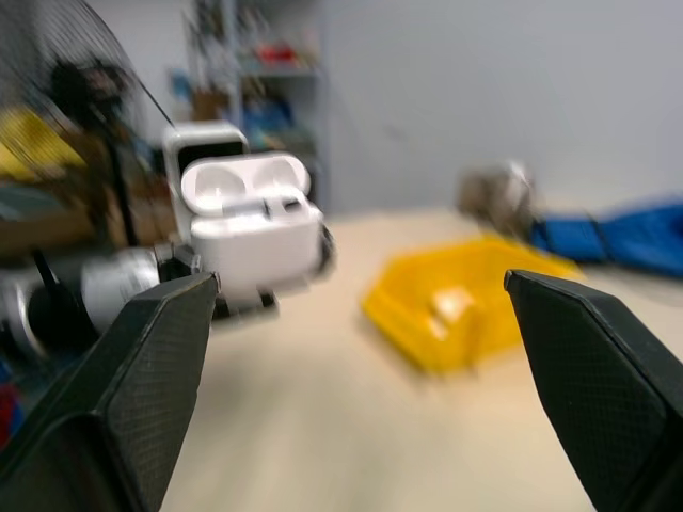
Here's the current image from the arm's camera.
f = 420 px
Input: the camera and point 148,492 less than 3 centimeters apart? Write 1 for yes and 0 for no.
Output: 0
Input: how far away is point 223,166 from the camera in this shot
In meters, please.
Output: 0.17 meters
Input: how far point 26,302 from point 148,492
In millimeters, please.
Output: 298 millimeters
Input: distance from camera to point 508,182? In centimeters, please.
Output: 77 centimeters
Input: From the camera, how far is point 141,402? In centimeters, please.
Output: 6 centimeters
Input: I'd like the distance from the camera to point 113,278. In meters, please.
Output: 0.30 meters
